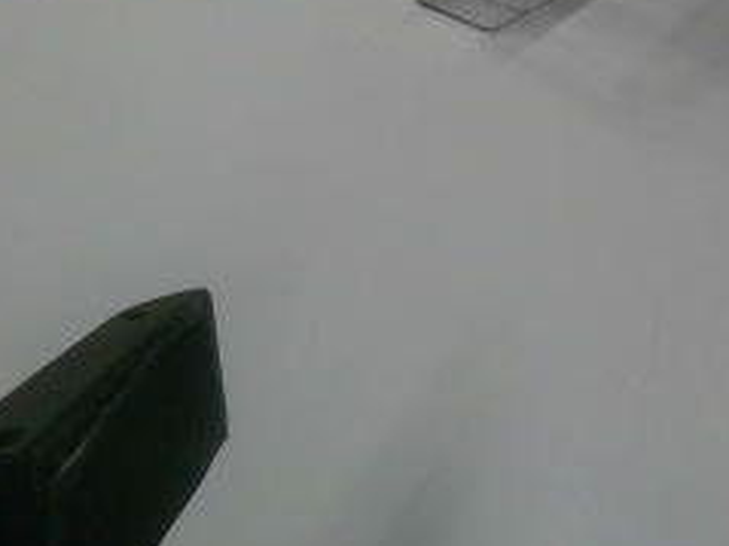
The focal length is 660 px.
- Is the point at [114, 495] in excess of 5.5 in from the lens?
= no
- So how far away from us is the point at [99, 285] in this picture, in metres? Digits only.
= 0.226
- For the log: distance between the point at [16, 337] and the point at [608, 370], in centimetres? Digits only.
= 18.2
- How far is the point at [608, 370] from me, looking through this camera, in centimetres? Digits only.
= 21.1
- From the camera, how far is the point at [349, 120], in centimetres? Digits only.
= 30.8
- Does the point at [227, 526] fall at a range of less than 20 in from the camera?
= yes
